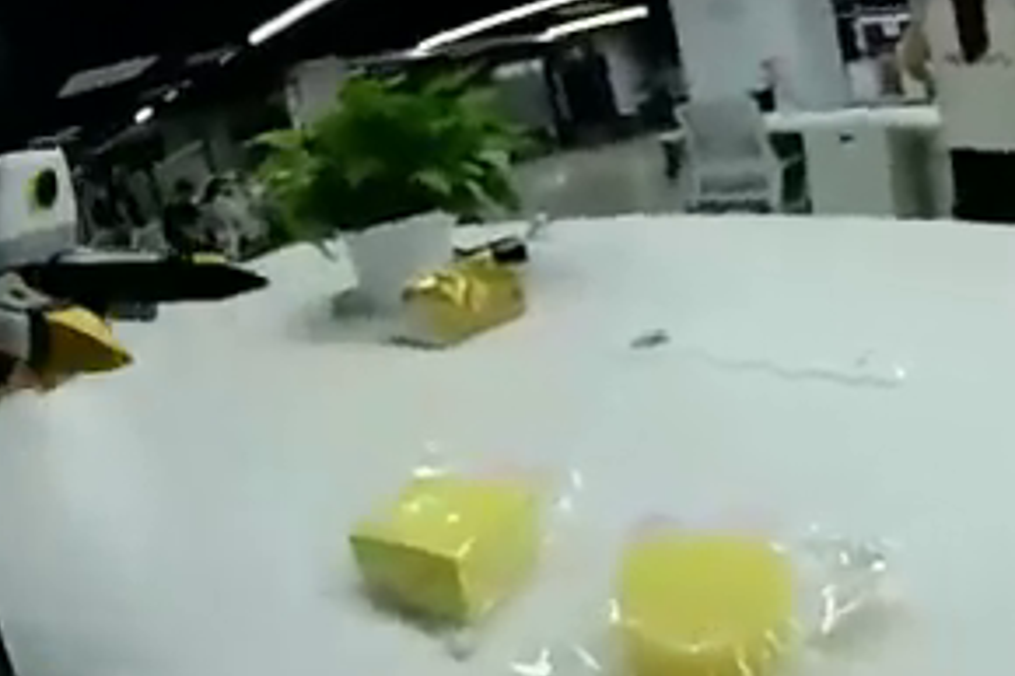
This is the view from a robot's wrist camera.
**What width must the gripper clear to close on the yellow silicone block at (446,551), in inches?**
3.8 inches

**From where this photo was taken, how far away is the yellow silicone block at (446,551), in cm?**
36.3 centimeters

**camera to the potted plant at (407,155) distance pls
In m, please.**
0.893 meters

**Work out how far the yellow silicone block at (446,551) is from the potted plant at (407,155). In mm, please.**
679 millimeters

